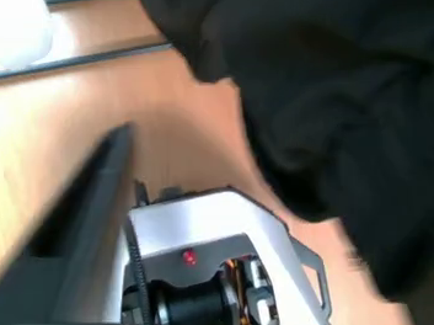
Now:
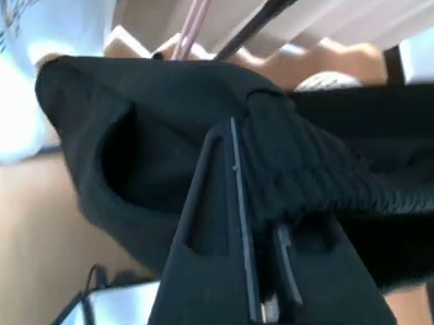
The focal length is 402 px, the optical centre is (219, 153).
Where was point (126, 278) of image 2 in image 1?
[168, 195]
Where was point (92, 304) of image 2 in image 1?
[133, 223]
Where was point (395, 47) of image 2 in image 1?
out of view
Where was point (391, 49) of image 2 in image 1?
out of view
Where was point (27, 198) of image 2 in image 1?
[58, 118]
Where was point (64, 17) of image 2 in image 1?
out of view
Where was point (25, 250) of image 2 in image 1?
[63, 173]
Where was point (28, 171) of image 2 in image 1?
[55, 89]
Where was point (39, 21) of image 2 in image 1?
out of view
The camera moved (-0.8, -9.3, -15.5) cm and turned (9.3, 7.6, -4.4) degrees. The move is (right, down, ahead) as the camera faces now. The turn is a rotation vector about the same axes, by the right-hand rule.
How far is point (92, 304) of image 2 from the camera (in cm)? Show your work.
Same point in image 1: (133, 223)
Lens distortion: small
Corrected for the turn = (133, 223) rotated by (-9.3, -7.6, 4.4) degrees = (62, 288)
Disparity in x = 62 - 92 = -30 px
Pixels from centre = 62 - 219 = -157 px
Depth = (focal length · move right - pixels from centre · move ahead) / disparity = (402 · (-0.8) - (-157) · (-15.5)) / (-30) = (-321.6 - 2433.5) / (-30) = -2755.1 / (-30) = 91.8 cm
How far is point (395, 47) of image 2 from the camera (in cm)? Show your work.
Same point in image 1: out of view, so can't triangulate
Depth ≈ 163.2 cm
